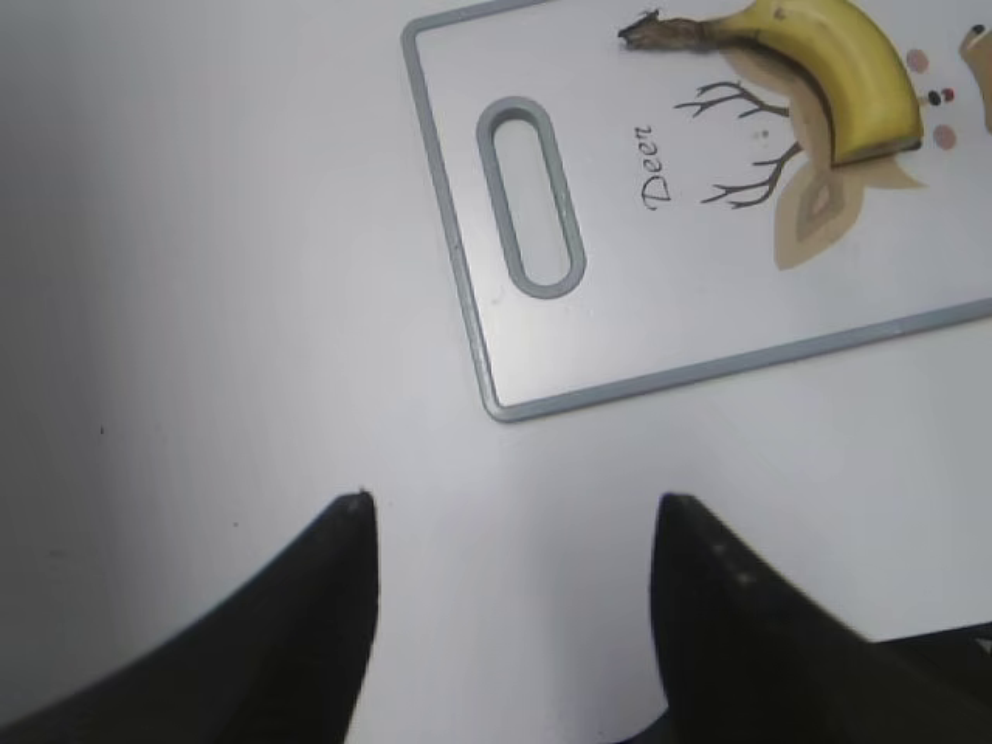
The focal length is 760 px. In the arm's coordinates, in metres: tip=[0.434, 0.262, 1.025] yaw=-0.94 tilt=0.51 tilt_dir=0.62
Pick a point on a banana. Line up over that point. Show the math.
Banana: pixel (828, 37)
Spot straight below the gripper: (502, 492)
Offset right in the picture ~ 0.153 m
Offset up in the picture ~ 0.218 m
Picture right, in the arm's axes = (cos(yaw), sin(yaw)) = (cos(-0.94), sin(-0.94)) = (0.590, -0.808)
Picture up, in the arm's axes = (-sin(yaw), cos(yaw)) = (0.808, 0.590)
Move = offset right * picture right + offset up * picture up = 0.153 * (0.590, -0.808) + 0.218 * (0.808, 0.590) = (0.266, 0.005) m
Target = tip + move = (0.434, 0.262) + (0.266, 0.005) = (0.700, 0.267) m
Distance to move = sqrt(0.266**2 + 0.005**2) = 0.266 m
Lined up already (within 0.02 m)? 0.266 >= 0.02, so no
